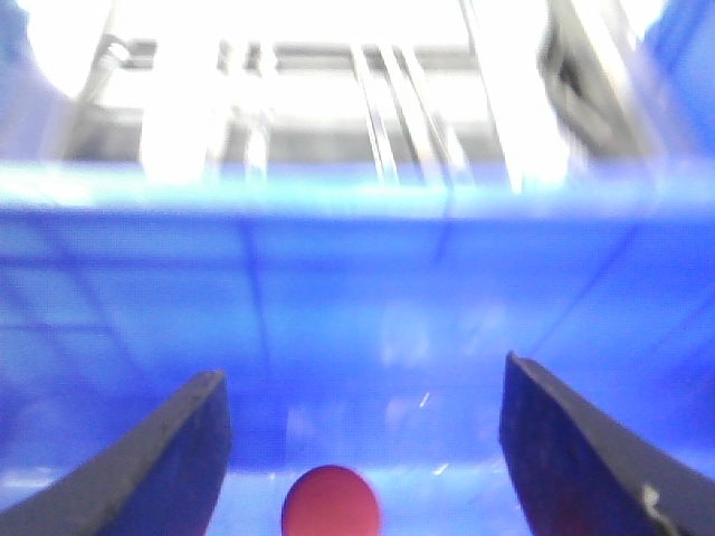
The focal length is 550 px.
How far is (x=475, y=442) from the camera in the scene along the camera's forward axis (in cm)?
31.4

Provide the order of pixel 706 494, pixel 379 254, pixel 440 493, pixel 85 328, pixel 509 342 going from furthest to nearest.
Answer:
pixel 440 493 → pixel 509 342 → pixel 85 328 → pixel 379 254 → pixel 706 494

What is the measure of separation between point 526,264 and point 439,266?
0.04 metres

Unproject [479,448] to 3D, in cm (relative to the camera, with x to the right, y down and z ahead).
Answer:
(7.1, 10.9, 31.2)

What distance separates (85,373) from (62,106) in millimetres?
238

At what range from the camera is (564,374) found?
1.039ft

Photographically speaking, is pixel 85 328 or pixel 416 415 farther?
pixel 416 415

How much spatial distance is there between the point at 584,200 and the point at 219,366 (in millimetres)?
191

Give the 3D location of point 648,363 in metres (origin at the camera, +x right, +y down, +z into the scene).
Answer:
(0.165, 0.060, 0.310)

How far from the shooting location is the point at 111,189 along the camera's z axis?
189mm

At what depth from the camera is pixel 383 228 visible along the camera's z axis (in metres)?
0.20

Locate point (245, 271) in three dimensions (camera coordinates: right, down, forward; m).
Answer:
(-0.043, 0.007, 0.218)

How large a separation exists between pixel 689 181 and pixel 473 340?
0.383ft

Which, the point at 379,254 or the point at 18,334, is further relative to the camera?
the point at 18,334

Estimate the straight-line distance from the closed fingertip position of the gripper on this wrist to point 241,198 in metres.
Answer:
0.10

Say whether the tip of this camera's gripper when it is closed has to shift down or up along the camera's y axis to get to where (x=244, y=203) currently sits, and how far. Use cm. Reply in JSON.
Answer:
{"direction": "up", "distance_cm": 5.0}

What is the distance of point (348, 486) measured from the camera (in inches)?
8.85

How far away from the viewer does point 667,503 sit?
6.5cm

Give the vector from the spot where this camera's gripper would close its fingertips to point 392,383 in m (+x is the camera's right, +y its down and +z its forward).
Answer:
(0.019, 0.041, 0.199)

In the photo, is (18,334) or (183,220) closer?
(183,220)

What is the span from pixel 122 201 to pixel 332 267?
0.262ft

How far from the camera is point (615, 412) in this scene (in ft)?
1.08

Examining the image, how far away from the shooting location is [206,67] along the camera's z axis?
0.53 metres

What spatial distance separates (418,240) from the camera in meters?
0.21

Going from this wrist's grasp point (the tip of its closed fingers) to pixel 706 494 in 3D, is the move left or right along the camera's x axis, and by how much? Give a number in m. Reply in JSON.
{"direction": "right", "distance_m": 0.040}

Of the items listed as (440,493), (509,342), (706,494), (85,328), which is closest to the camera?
(706,494)

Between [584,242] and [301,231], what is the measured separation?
0.360 feet
